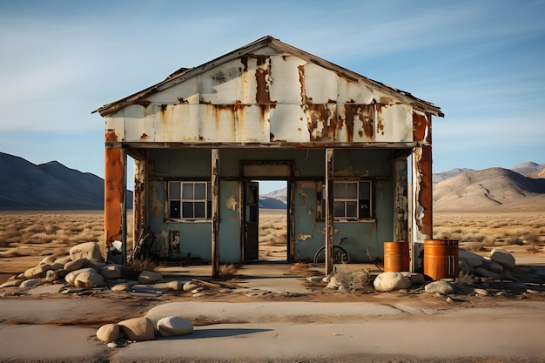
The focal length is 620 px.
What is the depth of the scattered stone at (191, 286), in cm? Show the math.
Edge pixels: (182, 289), (199, 285)
Actual size ≈ 35.0 cm
Size in pixels = √((199 - 182)² + (289 - 285)²) = 17 px
Distance from the camera = focal length · actual size / size in pixels = 620 · 35.0 / 17 = 1276.5 cm
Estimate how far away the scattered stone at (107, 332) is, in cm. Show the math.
Edge pixels: (95, 333), (119, 333)
Actual size ≈ 29.3 cm
Size in pixels = 119 - 95 = 24 px
Distance from the camera = focal length · actual size / size in pixels = 620 · 29.3 / 24 = 756.9 cm
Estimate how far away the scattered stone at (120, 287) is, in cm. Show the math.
Edge pixels: (111, 288), (129, 287)
Actual size ≈ 35.8 cm
Size in pixels = √((129 - 111)² + (288 - 287)²) = 18 px
Distance from the camera = focal length · actual size / size in pixels = 620 · 35.8 / 18 = 1233.1 cm
